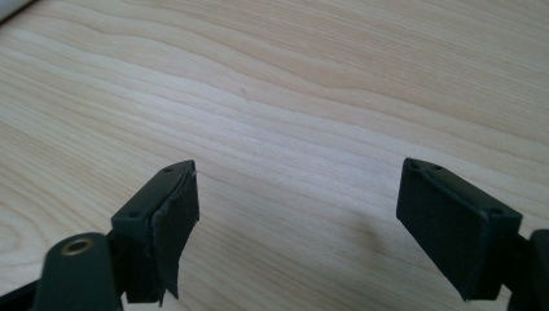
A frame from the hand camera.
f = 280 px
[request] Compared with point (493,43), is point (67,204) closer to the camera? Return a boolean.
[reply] true
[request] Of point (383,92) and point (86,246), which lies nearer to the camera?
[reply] point (86,246)
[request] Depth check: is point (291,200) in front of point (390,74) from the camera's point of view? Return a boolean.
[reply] true
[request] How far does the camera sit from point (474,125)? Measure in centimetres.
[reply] ~14.0 centimetres
